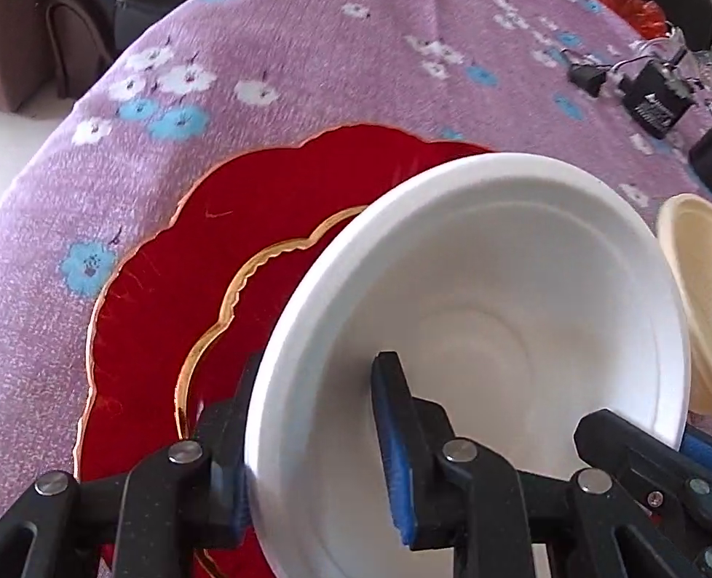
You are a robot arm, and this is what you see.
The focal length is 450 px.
- Can you see a white bowl?
- yes
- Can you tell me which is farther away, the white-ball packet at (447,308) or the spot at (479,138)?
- not visible
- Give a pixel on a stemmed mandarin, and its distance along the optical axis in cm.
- not found
